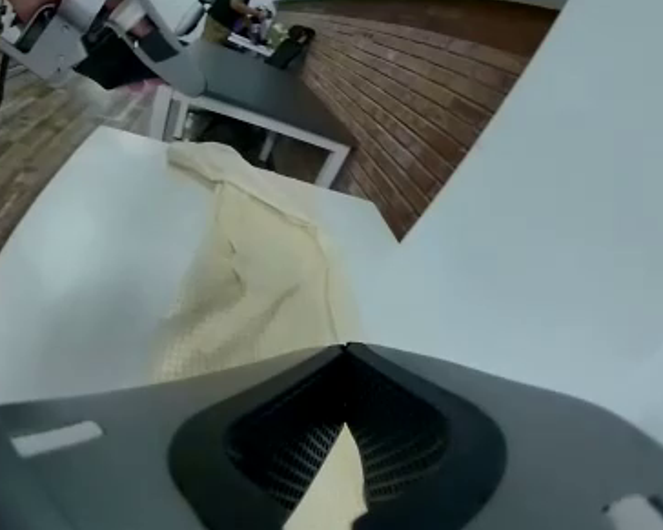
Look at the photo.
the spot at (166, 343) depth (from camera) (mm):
231
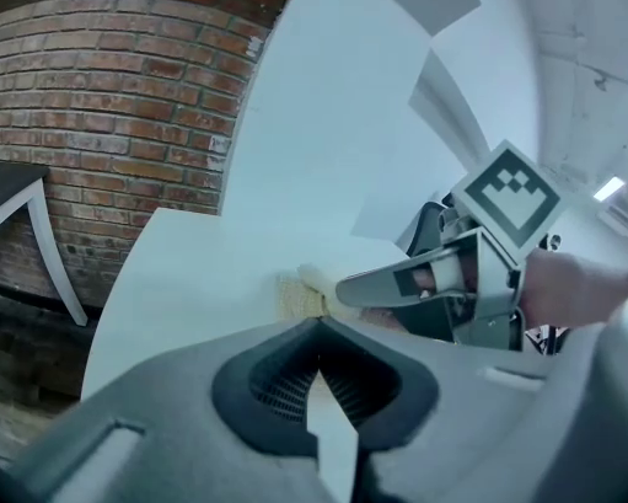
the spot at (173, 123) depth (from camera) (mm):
378
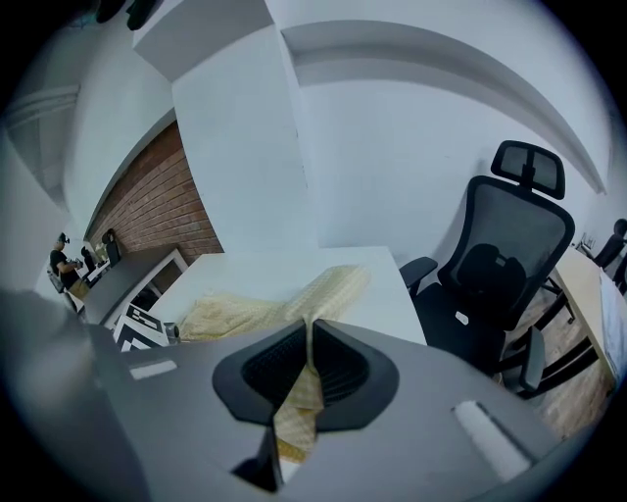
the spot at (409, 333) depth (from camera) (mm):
226
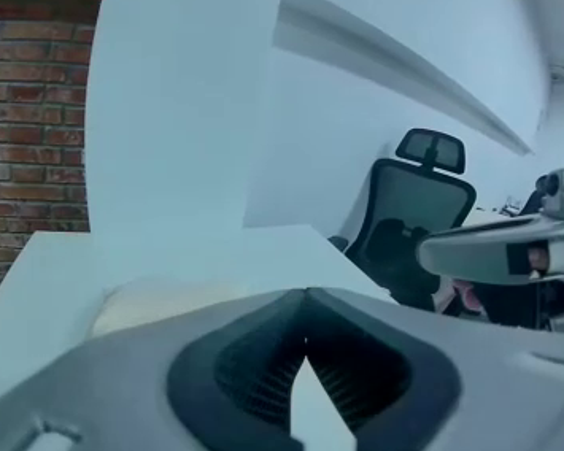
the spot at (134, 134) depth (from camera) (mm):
484
